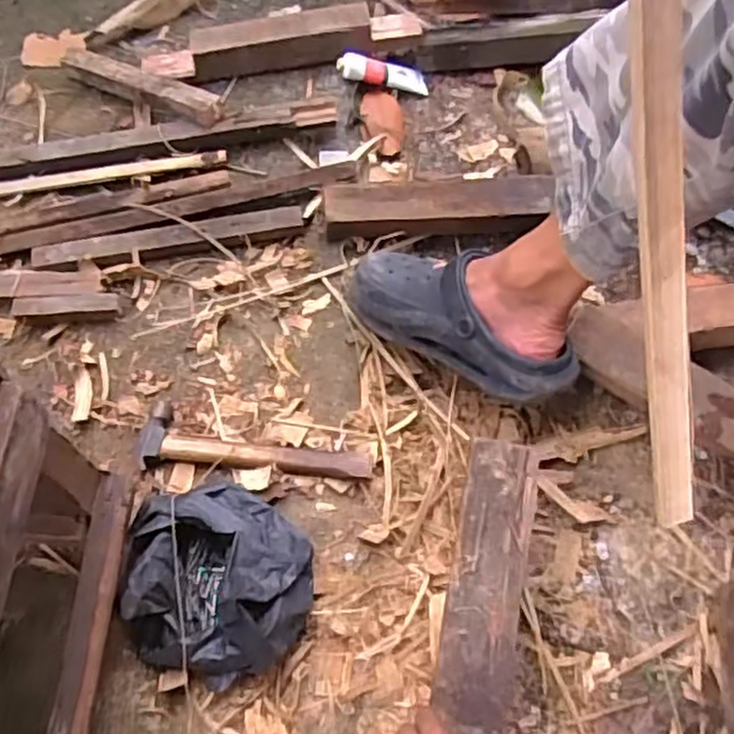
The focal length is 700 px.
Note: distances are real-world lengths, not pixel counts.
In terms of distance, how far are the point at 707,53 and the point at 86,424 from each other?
656 mm

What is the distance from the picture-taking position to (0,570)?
1.469ft

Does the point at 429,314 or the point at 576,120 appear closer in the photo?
the point at 576,120

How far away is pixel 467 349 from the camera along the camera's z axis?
2.366 feet

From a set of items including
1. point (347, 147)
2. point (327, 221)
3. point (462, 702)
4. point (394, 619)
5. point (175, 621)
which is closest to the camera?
point (462, 702)

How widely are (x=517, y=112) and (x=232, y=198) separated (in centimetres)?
45.2

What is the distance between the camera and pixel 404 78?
3.385 ft

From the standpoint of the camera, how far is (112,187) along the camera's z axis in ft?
2.96

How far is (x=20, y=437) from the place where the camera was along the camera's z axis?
0.47 metres

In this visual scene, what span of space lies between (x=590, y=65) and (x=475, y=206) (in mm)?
311

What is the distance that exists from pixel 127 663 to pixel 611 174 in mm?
603

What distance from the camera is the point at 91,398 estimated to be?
76.3 cm

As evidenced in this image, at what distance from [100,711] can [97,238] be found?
52.8 cm

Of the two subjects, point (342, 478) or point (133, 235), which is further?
point (133, 235)

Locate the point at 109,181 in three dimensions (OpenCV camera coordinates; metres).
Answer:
(-0.339, -0.244, 0.902)

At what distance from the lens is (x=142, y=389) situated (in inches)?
30.58

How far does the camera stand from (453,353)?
74.0 cm

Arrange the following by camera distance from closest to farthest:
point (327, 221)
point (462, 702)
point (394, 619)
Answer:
1. point (462, 702)
2. point (394, 619)
3. point (327, 221)

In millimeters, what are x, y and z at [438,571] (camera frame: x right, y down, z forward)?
(70, 203, 705)

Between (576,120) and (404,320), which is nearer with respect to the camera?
(576,120)

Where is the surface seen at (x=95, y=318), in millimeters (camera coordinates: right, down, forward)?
(-322, -58, 814)

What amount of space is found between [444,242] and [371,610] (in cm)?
46.0

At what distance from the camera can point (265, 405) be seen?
76.1 centimetres
